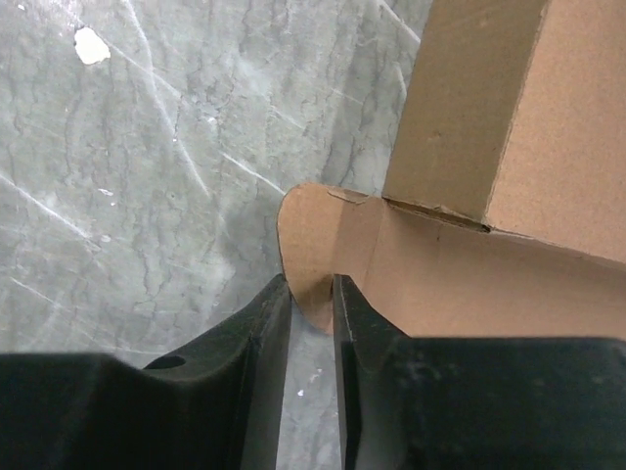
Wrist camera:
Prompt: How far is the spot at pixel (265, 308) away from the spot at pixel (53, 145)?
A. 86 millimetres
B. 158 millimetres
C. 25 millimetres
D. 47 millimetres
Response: A. 86 millimetres

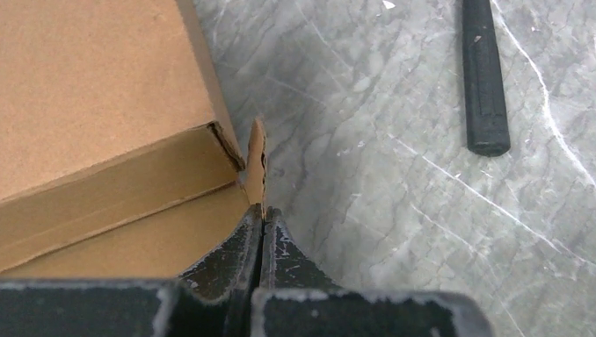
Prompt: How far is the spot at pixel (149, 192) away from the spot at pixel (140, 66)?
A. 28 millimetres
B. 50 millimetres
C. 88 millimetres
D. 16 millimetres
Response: B. 50 millimetres

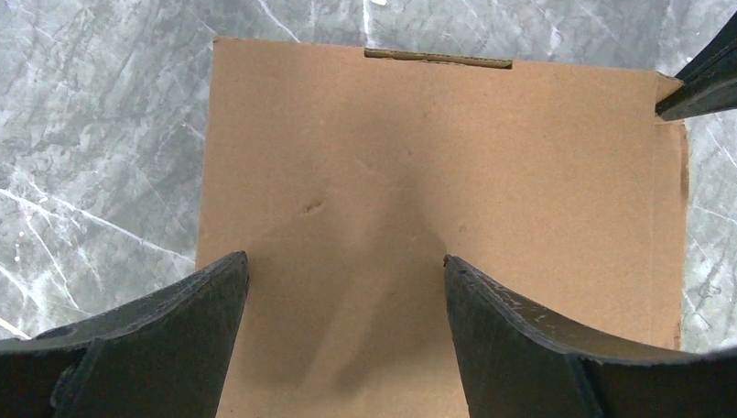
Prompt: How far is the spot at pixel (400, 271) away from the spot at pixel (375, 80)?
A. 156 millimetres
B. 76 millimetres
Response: B. 76 millimetres

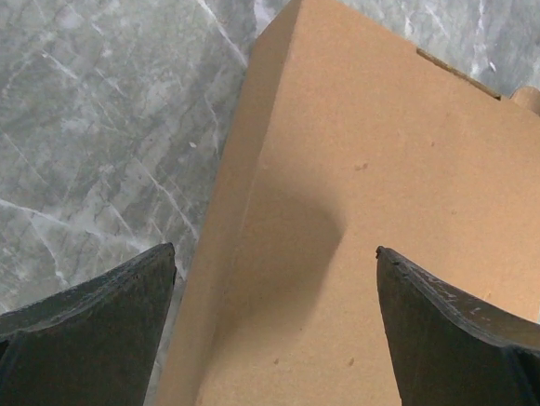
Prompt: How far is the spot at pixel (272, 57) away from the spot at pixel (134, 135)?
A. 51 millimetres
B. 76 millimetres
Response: B. 76 millimetres

